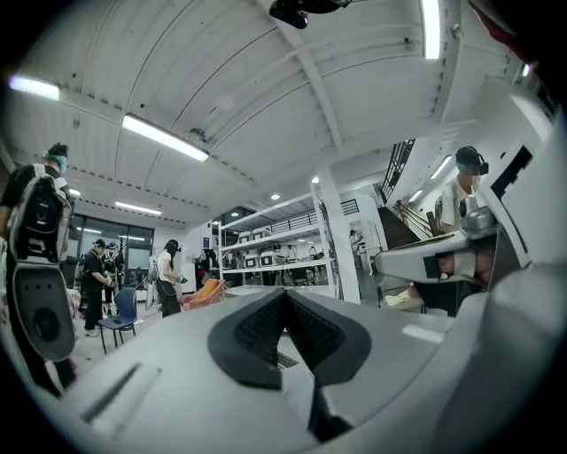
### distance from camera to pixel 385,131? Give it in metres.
1.65 m

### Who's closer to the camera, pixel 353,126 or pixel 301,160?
pixel 353,126

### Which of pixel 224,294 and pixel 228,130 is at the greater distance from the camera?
pixel 224,294

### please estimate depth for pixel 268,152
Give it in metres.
2.14 m

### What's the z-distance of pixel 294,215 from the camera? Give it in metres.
2.34 m

